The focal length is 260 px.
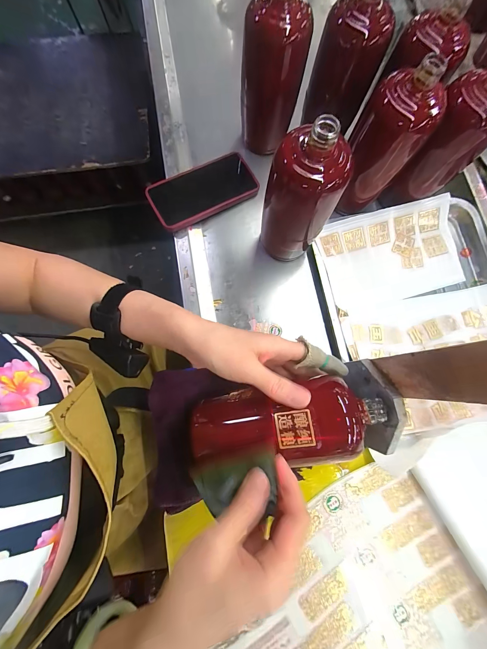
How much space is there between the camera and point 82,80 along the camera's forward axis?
3.085 ft

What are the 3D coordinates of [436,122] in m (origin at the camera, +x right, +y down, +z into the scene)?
(0.212, -0.222, 0.290)

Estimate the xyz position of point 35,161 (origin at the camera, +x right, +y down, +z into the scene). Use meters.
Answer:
(-0.702, -0.551, 0.889)

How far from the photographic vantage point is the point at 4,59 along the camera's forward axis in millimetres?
936

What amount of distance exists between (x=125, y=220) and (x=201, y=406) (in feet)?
3.553

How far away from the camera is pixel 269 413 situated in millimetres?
265

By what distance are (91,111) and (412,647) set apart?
147.2 centimetres

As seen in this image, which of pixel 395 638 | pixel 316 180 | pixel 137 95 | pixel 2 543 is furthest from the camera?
pixel 137 95

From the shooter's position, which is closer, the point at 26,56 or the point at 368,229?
the point at 368,229

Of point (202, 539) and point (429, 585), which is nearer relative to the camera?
point (202, 539)

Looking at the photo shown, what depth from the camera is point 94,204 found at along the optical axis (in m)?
1.076

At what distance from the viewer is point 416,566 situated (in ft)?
1.044

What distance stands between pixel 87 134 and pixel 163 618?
4.018 ft

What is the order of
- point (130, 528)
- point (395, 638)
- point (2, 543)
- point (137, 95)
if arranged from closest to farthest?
point (2, 543)
point (395, 638)
point (130, 528)
point (137, 95)

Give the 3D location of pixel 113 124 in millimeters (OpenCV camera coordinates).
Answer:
(-459, -708, 933)

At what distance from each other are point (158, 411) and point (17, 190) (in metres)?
1.207

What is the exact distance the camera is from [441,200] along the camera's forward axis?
0.404 metres

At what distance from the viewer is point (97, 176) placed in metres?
1.007

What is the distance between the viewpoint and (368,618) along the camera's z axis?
30.8 centimetres

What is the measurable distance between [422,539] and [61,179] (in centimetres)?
141.4

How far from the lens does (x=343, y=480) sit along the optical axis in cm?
34.0

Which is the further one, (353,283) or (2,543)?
(353,283)

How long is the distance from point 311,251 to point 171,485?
0.360 m
